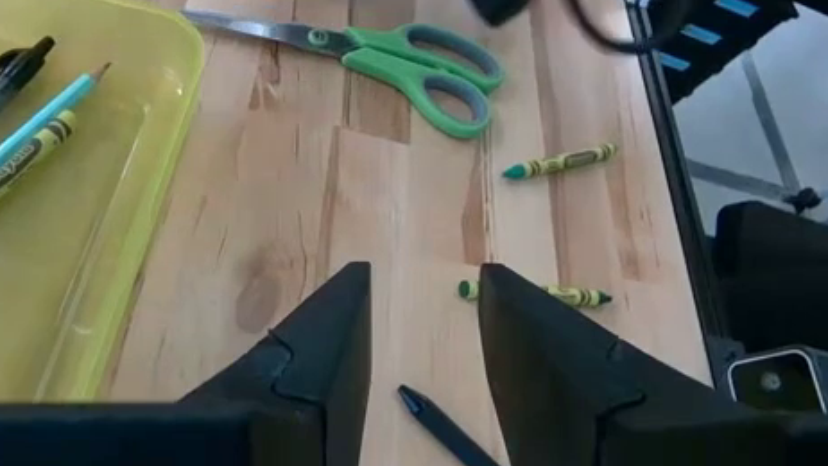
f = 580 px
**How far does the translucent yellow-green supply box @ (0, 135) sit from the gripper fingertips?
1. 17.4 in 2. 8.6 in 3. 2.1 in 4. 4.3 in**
2

